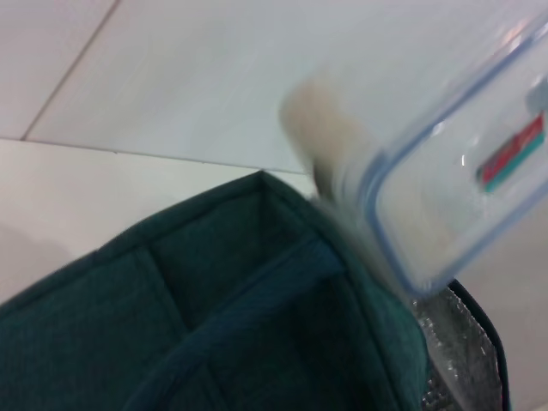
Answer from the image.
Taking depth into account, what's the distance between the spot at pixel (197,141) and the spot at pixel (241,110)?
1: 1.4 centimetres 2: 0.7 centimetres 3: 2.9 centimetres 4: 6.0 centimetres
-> 4
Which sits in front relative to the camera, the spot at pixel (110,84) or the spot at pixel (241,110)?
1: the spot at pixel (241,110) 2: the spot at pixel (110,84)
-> 2
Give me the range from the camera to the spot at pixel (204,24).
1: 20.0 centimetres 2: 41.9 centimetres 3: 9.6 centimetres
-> 2
